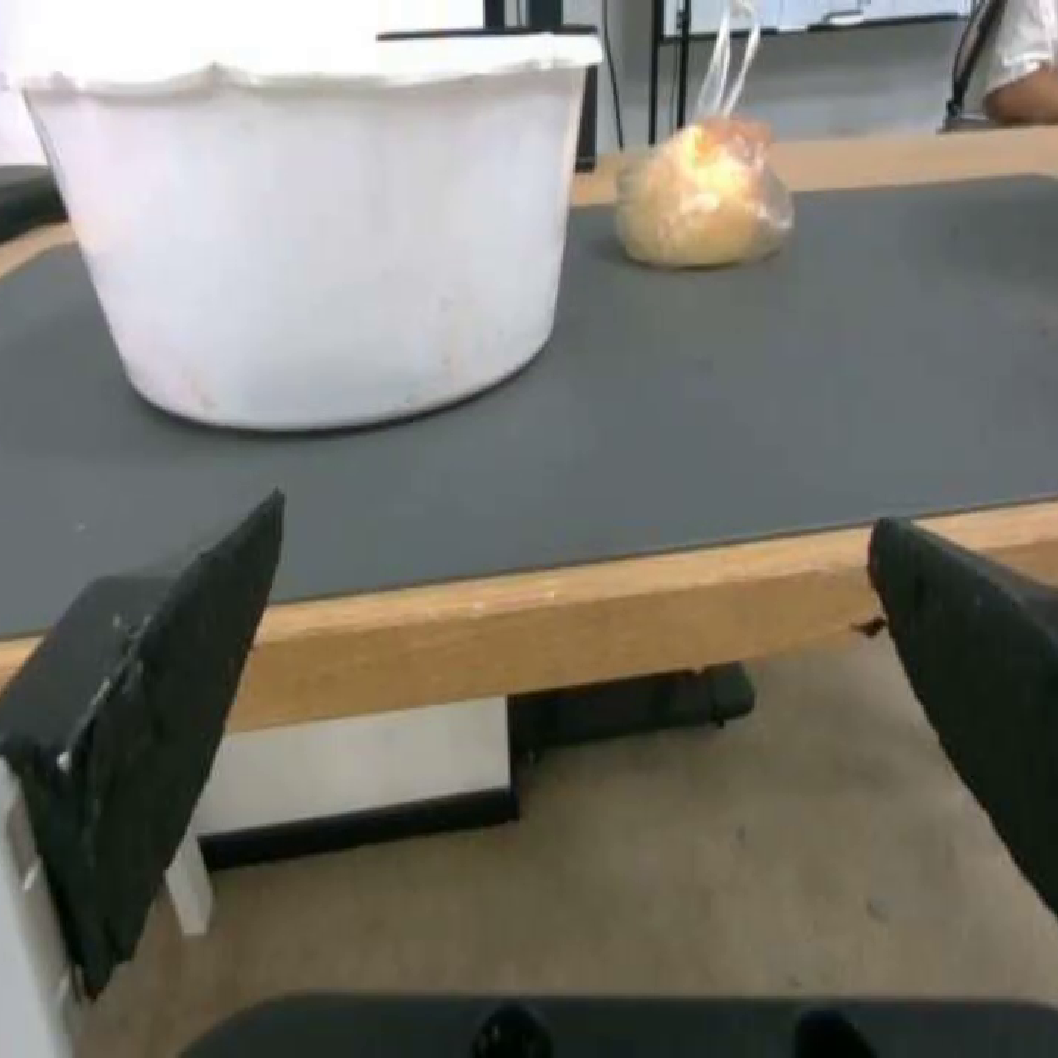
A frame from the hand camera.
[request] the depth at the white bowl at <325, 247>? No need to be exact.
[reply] 0.24 meters
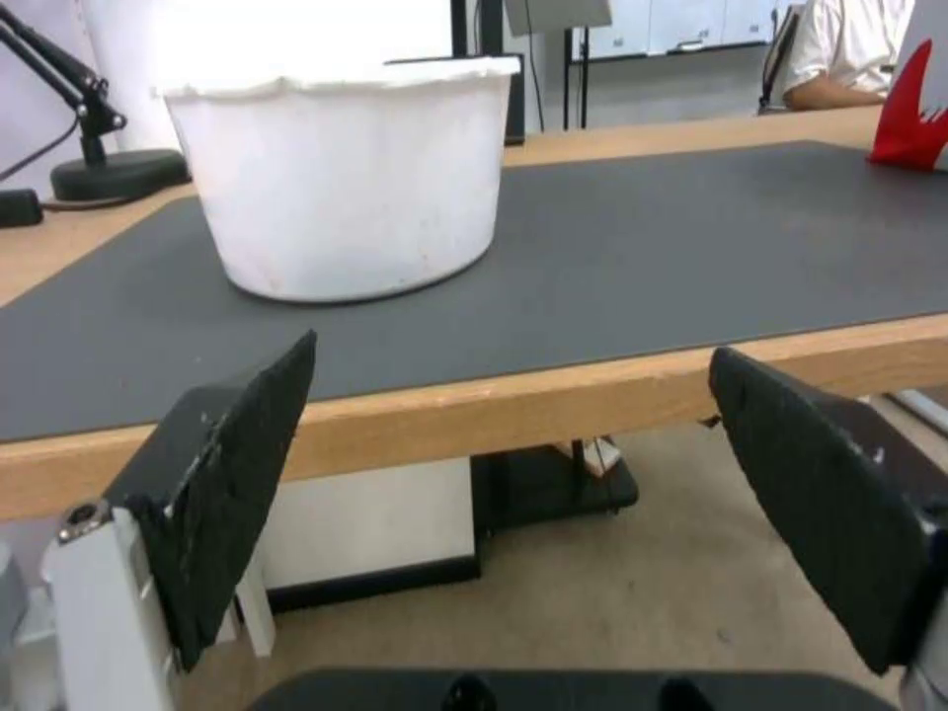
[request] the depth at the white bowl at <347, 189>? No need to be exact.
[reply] 0.27 meters
